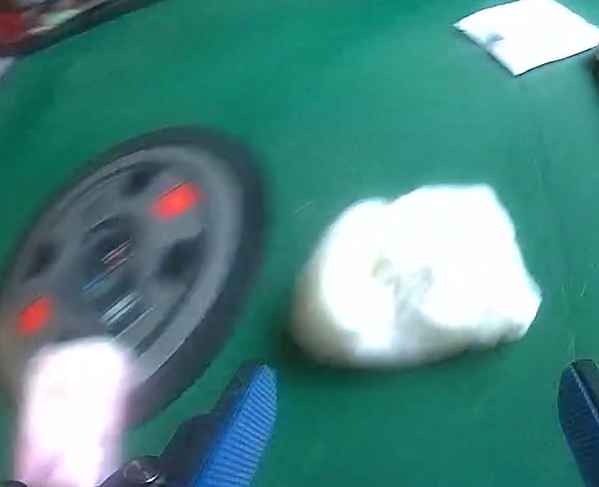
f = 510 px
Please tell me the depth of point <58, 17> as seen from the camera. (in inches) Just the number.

26.0

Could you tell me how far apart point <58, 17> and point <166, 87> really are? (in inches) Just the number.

17.1

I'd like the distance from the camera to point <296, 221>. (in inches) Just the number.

10.2

